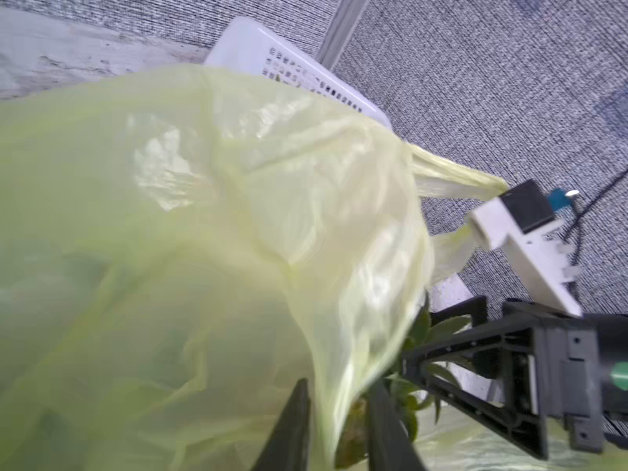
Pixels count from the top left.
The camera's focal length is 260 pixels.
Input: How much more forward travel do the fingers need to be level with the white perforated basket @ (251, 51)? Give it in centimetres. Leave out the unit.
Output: 38.9
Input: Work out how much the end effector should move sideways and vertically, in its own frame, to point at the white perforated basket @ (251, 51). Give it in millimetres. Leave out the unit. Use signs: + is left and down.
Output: [+118, -143]
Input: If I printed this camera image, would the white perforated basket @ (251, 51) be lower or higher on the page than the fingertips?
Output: higher
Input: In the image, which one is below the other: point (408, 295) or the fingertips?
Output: the fingertips
